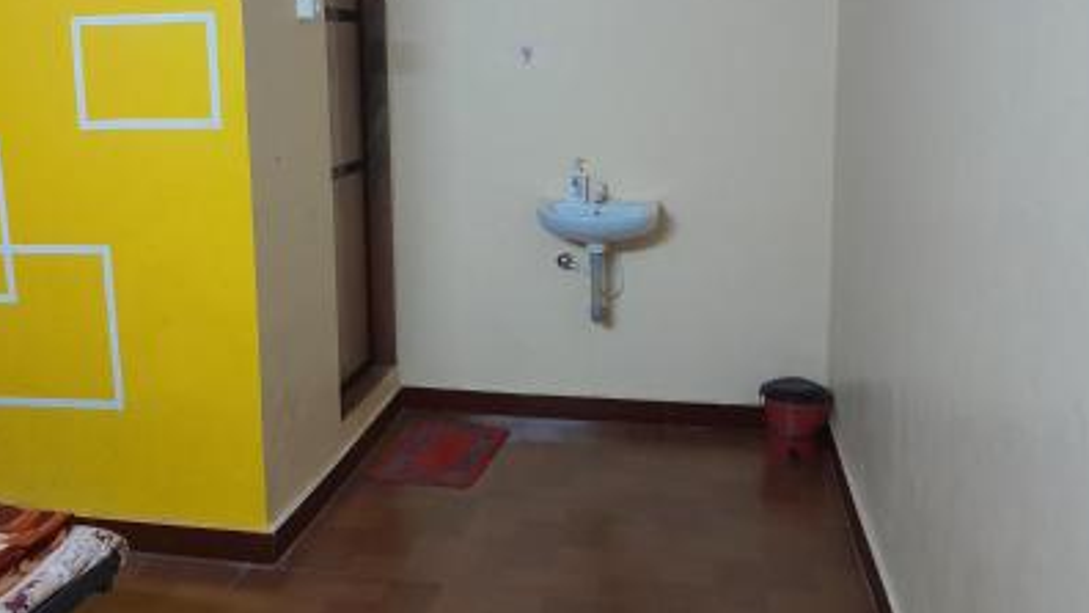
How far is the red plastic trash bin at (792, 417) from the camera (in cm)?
417.6
